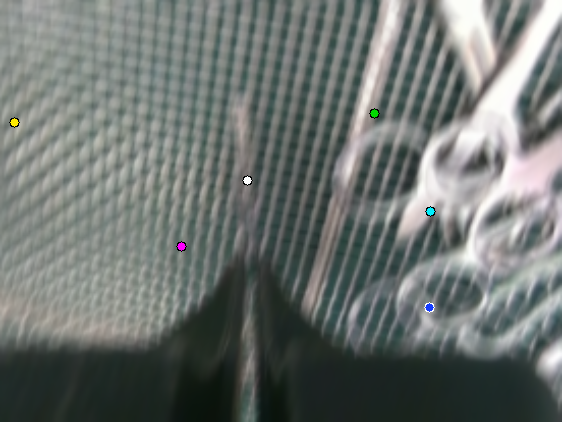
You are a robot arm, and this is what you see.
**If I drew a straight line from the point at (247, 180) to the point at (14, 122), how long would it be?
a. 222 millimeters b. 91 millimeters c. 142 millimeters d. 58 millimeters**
b. 91 millimeters

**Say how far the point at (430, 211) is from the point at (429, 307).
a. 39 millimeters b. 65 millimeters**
a. 39 millimeters

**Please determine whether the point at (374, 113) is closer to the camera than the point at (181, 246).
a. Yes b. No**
a. Yes

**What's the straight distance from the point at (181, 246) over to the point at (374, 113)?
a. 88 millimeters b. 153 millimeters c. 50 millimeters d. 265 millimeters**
a. 88 millimeters

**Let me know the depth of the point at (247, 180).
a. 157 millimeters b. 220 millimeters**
a. 157 millimeters

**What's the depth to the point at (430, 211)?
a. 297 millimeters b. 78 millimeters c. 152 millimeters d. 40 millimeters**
c. 152 millimeters

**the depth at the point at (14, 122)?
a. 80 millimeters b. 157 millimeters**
b. 157 millimeters

